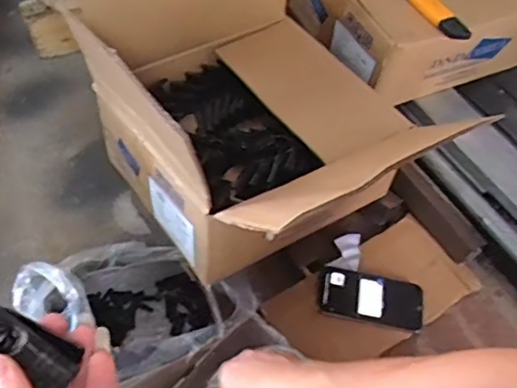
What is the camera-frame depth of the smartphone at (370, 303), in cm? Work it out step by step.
Edge pixels: (317, 287), (423, 310)
Actual span across the view ~ 14.9 cm
Span in the image = sqrt((423 - 317)**2 + (310 - 287)**2) = 108 px
Focal length ~ 590 px
Distance = focal length * actual span / span in the image = 590 * 14.9 / 108 = 81.4 cm
